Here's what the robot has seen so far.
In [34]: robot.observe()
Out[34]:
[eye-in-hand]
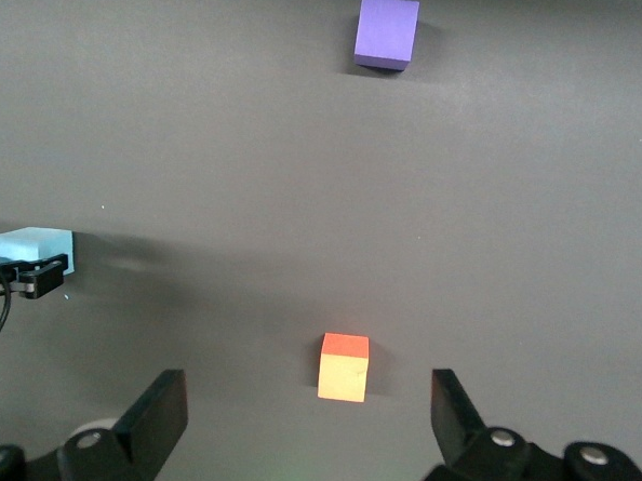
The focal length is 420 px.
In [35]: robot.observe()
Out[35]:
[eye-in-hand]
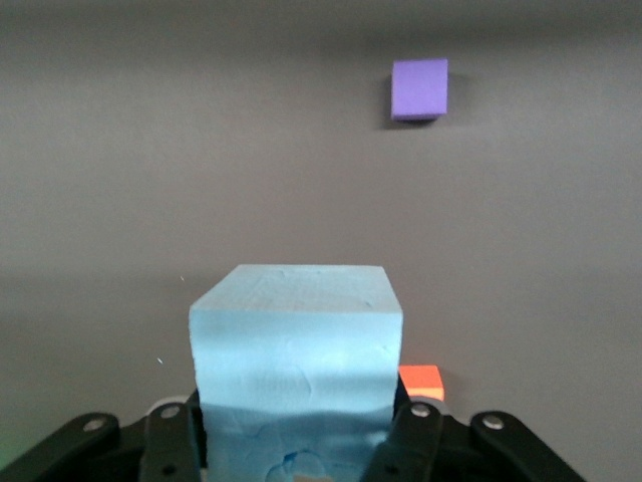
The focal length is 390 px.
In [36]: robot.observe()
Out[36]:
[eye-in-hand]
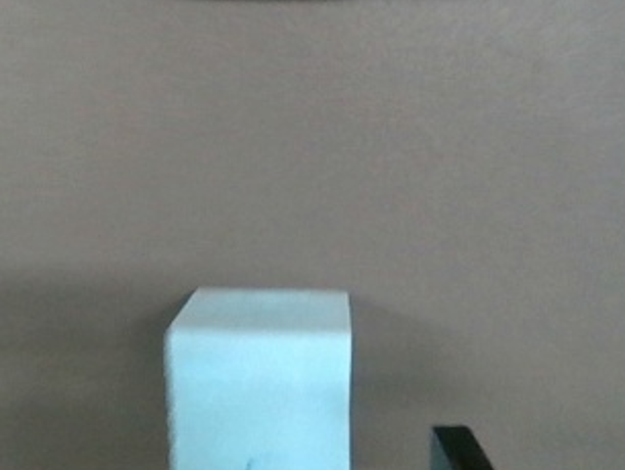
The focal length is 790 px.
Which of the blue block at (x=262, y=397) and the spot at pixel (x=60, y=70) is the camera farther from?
The spot at pixel (x=60, y=70)
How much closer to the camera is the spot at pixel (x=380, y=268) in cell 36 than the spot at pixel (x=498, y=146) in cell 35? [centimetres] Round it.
19 centimeters
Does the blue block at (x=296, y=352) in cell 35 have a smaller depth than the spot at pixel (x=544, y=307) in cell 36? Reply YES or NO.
YES
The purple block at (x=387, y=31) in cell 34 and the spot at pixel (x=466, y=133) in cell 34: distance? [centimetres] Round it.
16 centimeters
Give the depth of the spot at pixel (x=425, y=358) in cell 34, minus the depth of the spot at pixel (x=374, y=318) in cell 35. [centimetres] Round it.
48 centimeters
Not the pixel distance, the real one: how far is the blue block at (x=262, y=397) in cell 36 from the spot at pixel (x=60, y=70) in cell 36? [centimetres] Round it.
15 centimeters
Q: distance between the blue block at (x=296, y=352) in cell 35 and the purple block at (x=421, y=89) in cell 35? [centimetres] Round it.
42 centimeters
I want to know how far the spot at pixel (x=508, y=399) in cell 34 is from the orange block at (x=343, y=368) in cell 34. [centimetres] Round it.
24 centimeters
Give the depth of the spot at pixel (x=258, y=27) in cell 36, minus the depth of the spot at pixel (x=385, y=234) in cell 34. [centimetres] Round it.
-24 centimeters
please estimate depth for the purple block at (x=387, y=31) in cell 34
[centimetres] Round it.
44 centimeters
